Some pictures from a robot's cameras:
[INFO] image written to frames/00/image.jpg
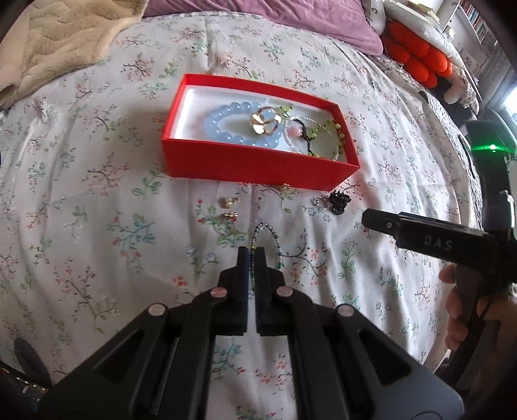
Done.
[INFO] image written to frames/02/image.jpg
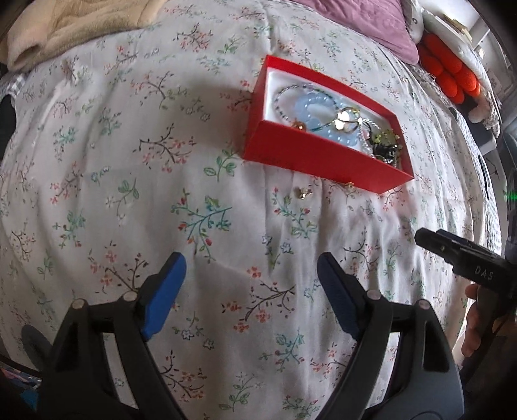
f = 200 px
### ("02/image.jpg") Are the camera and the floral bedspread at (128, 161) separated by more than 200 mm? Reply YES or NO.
NO

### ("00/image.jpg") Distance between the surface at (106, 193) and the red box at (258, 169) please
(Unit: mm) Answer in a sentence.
Measured in 3D, the distance from the surface at (106, 193) to the red box at (258, 169) is 148 mm.

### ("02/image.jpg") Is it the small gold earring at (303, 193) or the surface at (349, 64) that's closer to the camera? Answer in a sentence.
Between the small gold earring at (303, 193) and the surface at (349, 64), the one that comes first in depth is the small gold earring at (303, 193).

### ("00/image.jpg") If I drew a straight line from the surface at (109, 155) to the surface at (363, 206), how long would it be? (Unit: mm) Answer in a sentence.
In the real scene, the surface at (109, 155) and the surface at (363, 206) are separated by 302 mm, point to point.

